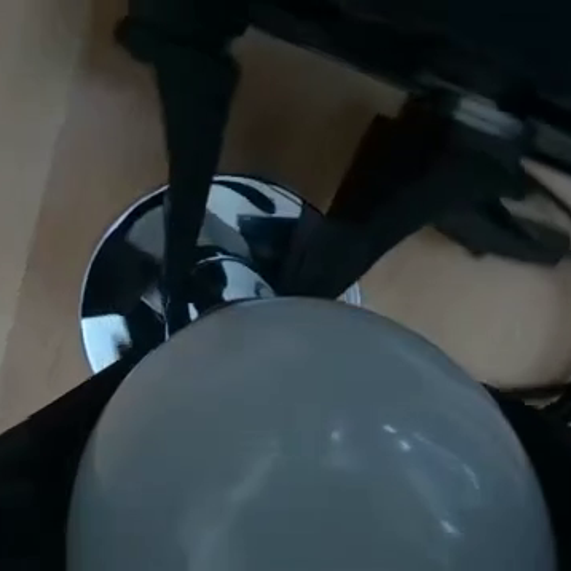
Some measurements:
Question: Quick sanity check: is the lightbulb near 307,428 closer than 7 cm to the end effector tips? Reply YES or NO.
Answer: YES.

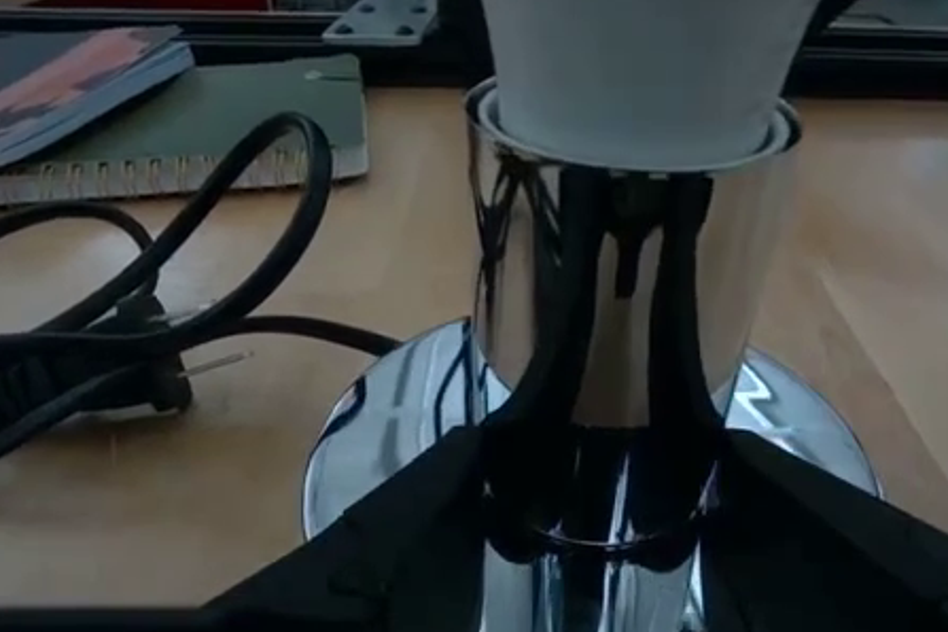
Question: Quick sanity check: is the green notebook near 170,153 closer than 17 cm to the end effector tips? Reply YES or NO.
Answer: NO.

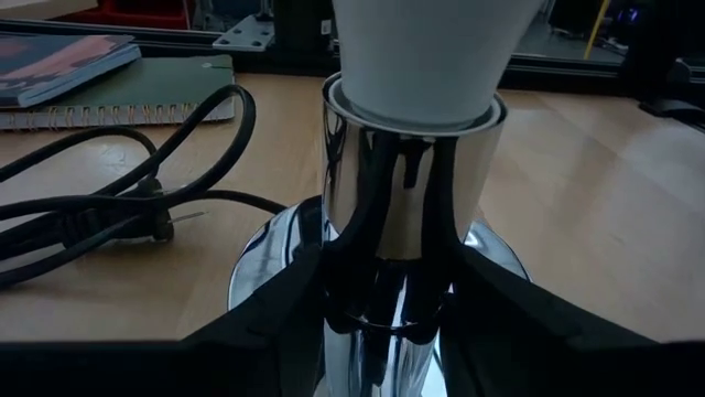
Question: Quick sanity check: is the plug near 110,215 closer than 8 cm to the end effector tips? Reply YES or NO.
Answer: NO.

